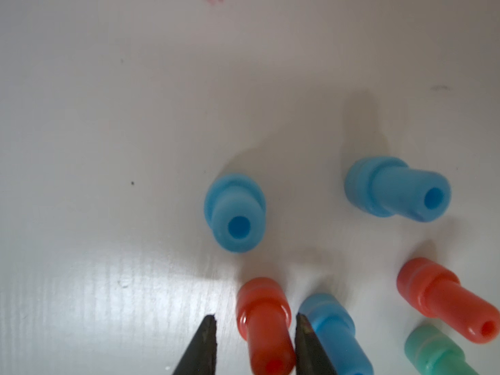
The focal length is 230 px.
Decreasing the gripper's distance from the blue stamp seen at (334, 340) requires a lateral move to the right.
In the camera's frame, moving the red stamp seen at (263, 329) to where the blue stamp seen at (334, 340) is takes 32 mm right, 11 mm down and 11 mm forward.
